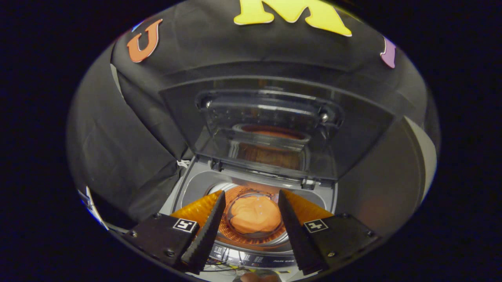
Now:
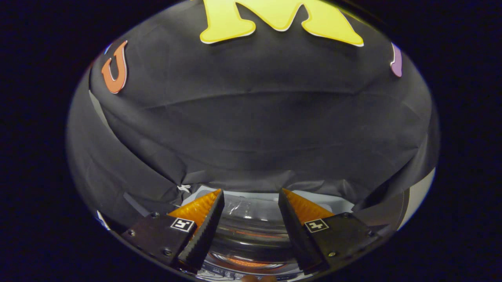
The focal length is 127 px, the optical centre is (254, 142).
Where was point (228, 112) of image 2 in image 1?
[244, 75]
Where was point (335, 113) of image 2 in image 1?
[330, 84]
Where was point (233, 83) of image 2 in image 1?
[252, 53]
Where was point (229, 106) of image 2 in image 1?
[246, 70]
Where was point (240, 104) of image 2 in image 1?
[255, 69]
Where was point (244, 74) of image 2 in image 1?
[261, 47]
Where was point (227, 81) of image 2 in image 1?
[247, 51]
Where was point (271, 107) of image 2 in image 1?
[279, 73]
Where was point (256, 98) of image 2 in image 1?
[268, 65]
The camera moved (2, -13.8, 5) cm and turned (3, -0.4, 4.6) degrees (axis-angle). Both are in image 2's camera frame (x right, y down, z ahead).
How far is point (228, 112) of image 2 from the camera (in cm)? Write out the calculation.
Same point in image 1: (244, 75)
Lens distortion: too large to triangulate
Estimated depth ~ 32.6 cm
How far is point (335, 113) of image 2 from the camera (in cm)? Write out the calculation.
Same point in image 1: (330, 84)
Lens distortion: too large to triangulate
Estimated depth ~ 28.8 cm
